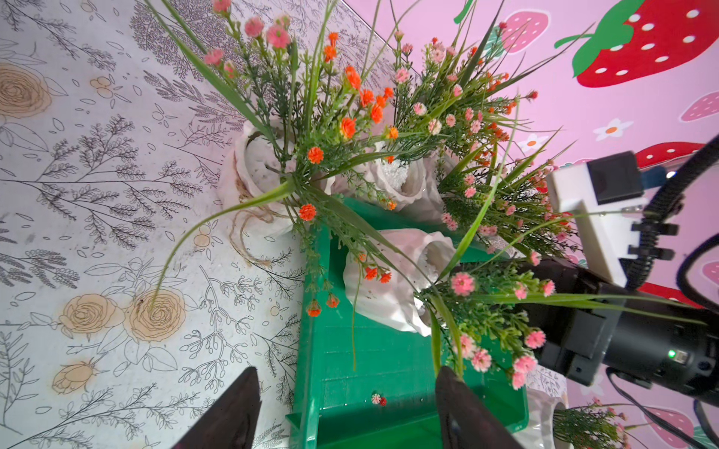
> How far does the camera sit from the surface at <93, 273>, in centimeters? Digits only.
18.6
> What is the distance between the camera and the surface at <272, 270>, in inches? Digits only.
10.2
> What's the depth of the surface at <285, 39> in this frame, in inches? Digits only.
4.7
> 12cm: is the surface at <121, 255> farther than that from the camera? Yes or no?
Yes.
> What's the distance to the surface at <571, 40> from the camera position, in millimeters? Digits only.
425
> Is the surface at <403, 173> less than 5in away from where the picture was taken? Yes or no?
No.
